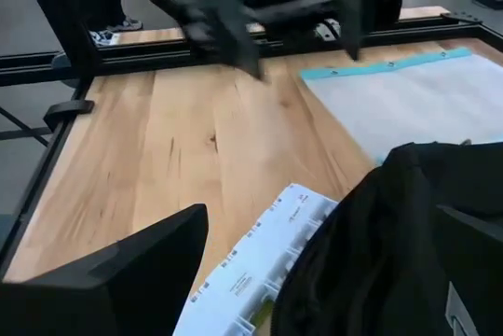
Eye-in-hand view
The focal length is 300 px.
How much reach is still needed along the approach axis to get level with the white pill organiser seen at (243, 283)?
~8.3 centimetres
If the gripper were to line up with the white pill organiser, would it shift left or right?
Left
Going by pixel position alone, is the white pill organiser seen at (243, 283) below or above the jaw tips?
Below
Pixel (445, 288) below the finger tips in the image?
Yes
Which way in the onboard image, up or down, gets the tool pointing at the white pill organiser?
Down
